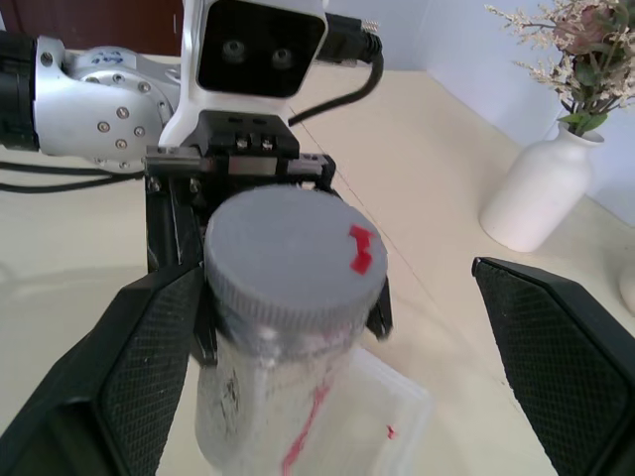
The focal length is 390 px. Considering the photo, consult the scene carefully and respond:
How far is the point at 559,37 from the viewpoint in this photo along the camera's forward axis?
33.2 centimetres

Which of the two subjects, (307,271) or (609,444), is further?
(307,271)

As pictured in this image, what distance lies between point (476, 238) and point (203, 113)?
0.395 metres

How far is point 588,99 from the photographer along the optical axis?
1.179ft

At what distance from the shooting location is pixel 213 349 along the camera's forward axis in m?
0.106

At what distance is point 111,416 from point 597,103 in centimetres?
44.9

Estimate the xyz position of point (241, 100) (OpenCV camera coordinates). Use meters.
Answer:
(-0.029, -0.054, 0.156)

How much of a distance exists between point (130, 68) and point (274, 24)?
0.347ft

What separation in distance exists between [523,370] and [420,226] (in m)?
0.387

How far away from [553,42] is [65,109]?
0.375 m

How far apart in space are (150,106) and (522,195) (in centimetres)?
40.0

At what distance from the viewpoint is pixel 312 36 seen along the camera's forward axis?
0.449 ft

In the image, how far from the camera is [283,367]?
98 millimetres

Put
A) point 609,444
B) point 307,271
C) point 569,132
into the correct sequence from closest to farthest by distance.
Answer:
point 609,444 → point 307,271 → point 569,132

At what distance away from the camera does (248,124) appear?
0.154m

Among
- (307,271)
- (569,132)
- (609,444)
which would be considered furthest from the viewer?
(569,132)

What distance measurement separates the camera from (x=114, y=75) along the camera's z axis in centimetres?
19.1

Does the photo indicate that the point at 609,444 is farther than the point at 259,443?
No

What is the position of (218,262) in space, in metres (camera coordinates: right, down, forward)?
(-0.022, 0.006, 0.092)

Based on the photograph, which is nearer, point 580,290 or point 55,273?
point 580,290

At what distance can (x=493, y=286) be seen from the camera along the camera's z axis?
9.5 cm

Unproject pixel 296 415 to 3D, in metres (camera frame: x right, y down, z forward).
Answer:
(-0.005, 0.053, 0.114)

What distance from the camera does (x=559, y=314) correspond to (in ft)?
0.231
